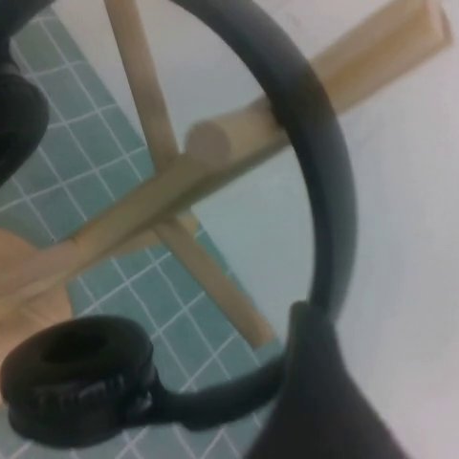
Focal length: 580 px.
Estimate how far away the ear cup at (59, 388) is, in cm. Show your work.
True size ≈ 6.1 cm
Endpoints: (7, 403), (152, 363)
Apparent size = sqrt((152 - 7)^2 + (403 - 363)^2) = 150 px
Depth = focal length * true size / apparent size = 580 * 6.1 / 150 = 23.6 cm
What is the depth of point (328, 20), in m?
0.45
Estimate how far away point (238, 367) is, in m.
0.55
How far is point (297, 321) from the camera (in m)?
0.10
